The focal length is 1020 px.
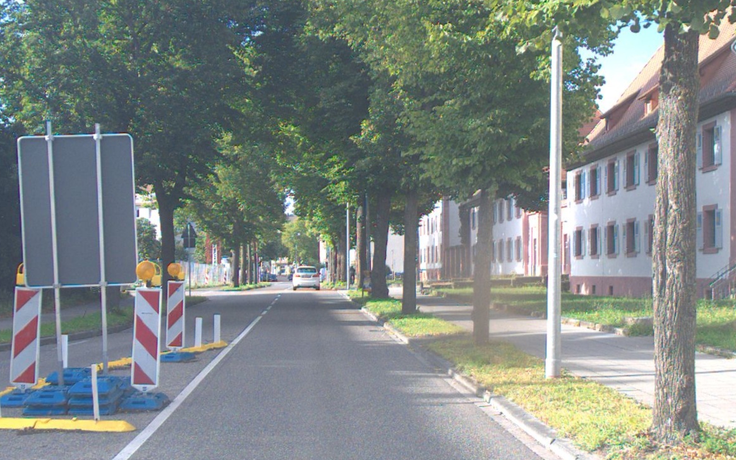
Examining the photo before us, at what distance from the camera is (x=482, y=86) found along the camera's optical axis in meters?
16.7

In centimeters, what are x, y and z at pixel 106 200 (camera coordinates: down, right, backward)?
(-31, -293, -1146)

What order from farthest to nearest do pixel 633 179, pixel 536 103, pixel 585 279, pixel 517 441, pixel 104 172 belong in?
pixel 585 279
pixel 633 179
pixel 536 103
pixel 104 172
pixel 517 441

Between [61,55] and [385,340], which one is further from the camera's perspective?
[61,55]

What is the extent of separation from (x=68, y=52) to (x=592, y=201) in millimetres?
35094

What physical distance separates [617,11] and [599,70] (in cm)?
959

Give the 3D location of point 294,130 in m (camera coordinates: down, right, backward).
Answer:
(-4.50, -3.51, -48.68)

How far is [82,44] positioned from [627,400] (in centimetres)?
2351

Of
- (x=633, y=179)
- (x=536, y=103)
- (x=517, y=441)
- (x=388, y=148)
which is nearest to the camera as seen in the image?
(x=517, y=441)

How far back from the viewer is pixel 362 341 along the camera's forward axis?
21.0 meters

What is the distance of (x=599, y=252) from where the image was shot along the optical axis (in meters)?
53.3

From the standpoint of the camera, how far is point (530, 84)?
16279 mm

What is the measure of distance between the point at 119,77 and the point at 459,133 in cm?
1326

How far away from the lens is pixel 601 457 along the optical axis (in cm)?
785

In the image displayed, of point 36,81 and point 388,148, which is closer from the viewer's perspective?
point 388,148

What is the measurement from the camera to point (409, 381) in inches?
540

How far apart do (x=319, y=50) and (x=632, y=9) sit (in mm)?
28769

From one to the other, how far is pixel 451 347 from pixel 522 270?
55.4 m

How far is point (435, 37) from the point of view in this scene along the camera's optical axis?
15490mm

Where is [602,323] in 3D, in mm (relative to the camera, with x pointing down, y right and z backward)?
(1937, 5110, -22118)

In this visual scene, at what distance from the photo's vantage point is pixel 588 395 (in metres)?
11.0

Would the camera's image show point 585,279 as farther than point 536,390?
Yes

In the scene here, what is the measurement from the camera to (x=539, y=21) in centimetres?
858
